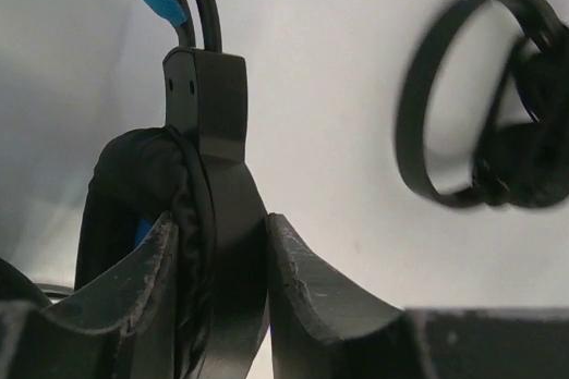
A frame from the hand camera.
Operator: Determine which is closer to the fingertips between the bulky headset seen at x=171, y=169 and the small black headphones seen at x=531, y=160.
Robot: The bulky headset.
